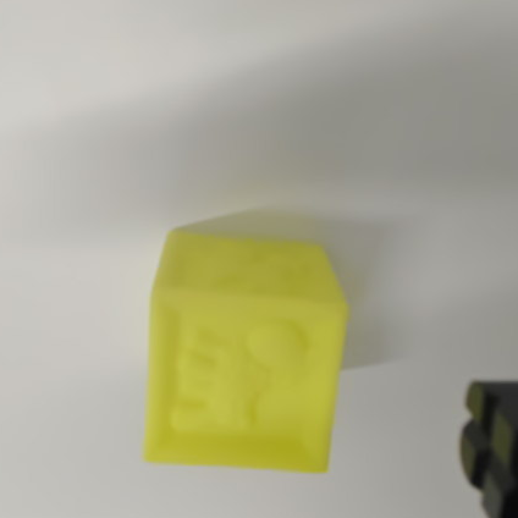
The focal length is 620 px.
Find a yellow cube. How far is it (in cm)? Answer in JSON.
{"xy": [248, 320], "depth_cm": 16.8}
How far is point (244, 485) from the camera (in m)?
0.242
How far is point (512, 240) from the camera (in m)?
0.214
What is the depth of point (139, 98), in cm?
20.2
